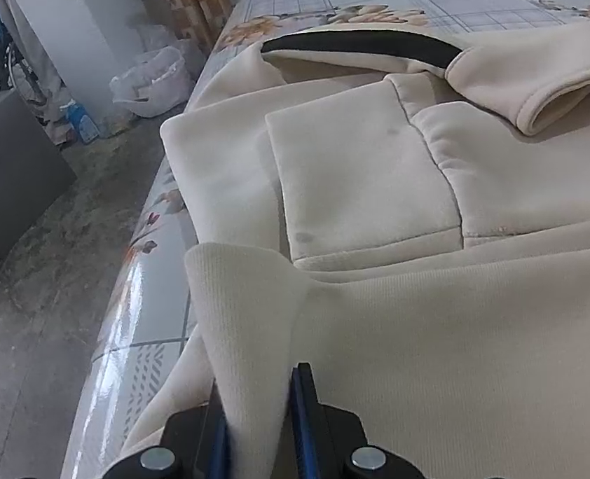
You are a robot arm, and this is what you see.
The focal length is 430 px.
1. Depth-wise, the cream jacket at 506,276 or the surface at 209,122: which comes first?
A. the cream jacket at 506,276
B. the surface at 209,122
A
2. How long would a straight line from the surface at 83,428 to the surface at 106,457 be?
26 mm.
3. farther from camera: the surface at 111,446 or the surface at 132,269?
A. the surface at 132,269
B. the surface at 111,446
A
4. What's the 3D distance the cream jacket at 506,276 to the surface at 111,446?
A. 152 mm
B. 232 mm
A
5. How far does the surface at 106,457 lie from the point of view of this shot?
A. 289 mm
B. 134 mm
B
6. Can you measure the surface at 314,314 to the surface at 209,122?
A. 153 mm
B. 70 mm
A
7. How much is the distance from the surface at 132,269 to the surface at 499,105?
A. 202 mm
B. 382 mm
A
